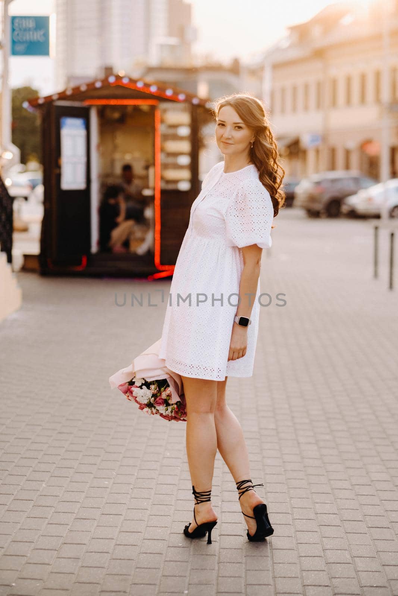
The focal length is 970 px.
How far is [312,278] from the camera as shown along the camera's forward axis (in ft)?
53.6

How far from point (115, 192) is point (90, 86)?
6.49 ft

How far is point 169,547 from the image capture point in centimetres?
437

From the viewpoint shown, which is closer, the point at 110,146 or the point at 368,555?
the point at 368,555

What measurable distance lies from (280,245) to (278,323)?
530 inches

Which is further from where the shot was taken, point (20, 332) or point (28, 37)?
point (28, 37)

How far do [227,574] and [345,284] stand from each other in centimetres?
1179

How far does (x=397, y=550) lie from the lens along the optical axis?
14.3 feet

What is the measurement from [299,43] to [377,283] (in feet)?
158

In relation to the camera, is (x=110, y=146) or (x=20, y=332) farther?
(x=110, y=146)

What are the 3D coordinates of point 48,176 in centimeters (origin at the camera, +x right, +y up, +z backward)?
(-236, 191, -1517)

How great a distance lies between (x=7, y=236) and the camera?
501 inches

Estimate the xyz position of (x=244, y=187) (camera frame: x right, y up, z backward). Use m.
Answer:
(0.20, 0.48, -4.17)

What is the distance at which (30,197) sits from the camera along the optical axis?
39.5 m

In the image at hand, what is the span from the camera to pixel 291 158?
63.4 metres

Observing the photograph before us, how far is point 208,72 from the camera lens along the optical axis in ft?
213

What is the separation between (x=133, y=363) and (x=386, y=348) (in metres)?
5.54

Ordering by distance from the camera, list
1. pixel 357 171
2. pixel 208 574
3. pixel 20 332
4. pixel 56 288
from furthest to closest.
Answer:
pixel 357 171 → pixel 56 288 → pixel 20 332 → pixel 208 574

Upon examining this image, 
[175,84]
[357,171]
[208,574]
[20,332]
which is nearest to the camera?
[208,574]

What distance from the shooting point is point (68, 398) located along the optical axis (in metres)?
7.23

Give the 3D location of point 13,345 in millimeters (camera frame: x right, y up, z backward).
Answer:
(-1797, -460, -9352)

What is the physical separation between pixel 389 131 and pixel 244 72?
12.4 metres

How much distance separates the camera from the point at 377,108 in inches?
2090
